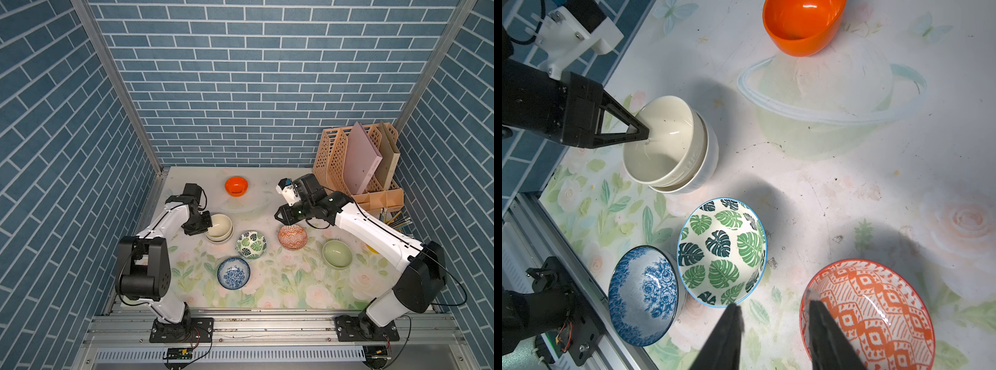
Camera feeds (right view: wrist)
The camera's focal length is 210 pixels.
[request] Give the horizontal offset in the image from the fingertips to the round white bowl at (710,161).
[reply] Compared with the fingertips, the round white bowl at (710,161) sits off to the side by 3.2 inches left.
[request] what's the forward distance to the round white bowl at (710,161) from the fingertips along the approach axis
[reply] The forward distance from the fingertips along the tool axis to the round white bowl at (710,161) is 8.1 inches.
